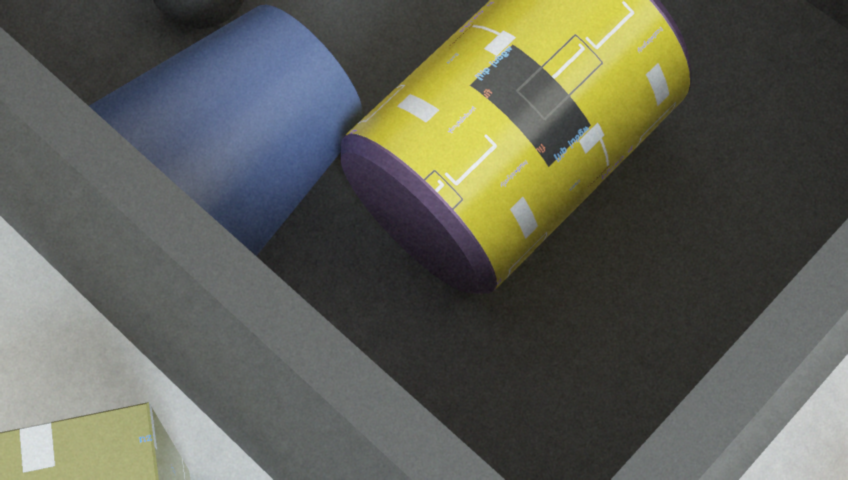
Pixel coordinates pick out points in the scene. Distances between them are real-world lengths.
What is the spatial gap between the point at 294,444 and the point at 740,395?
0.13m

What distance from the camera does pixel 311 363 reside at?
0.31 m

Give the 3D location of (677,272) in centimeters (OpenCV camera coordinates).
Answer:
(9.3, 1.2, 49.9)

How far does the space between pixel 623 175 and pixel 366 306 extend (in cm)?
11.1

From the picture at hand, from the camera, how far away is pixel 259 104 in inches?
17.76

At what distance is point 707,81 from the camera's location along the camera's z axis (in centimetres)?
53.6

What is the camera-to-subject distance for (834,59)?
0.54m

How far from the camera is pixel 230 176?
0.44 metres

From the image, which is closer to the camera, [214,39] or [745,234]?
[214,39]

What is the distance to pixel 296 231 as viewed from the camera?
1.670 ft

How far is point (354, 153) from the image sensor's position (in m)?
0.45

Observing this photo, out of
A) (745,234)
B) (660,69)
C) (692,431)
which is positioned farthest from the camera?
(745,234)

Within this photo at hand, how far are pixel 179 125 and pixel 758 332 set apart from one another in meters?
0.21

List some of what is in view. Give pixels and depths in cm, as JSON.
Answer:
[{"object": "can", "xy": [513, 129], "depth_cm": 44.2}]

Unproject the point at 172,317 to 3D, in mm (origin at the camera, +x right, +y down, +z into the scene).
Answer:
(-71, 22, 382)

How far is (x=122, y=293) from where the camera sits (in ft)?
1.38

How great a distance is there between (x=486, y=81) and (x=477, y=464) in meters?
0.18

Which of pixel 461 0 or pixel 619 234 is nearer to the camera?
pixel 619 234
